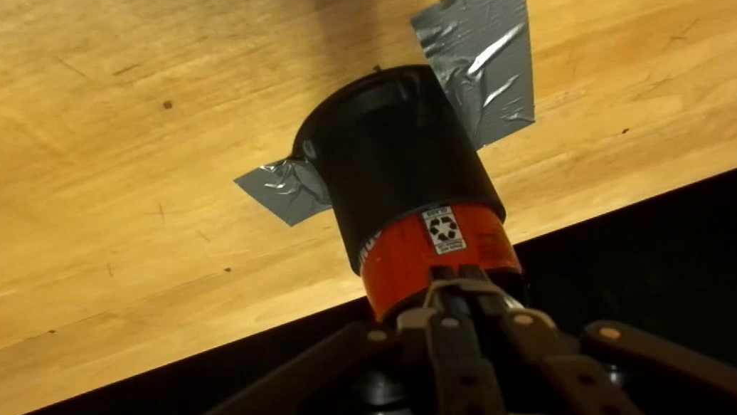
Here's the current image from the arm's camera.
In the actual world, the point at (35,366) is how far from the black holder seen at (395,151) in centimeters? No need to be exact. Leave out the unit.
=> 37
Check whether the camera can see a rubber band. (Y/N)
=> N
